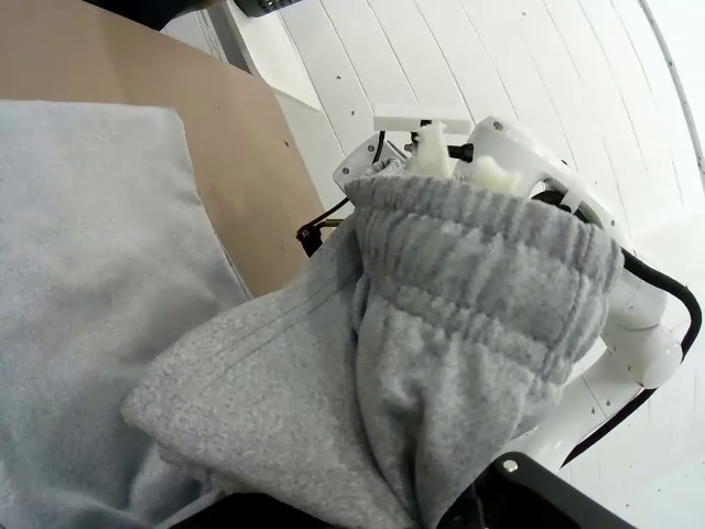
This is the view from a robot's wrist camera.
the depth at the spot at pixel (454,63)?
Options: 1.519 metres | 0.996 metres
1.519 metres
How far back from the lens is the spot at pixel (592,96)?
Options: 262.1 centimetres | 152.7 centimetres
152.7 centimetres
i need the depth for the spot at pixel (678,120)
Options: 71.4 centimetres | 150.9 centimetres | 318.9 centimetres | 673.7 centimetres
150.9 centimetres
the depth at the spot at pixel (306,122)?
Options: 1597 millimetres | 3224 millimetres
1597 millimetres
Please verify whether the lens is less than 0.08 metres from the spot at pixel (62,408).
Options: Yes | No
No
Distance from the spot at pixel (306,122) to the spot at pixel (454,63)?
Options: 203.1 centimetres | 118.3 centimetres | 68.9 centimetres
68.9 centimetres
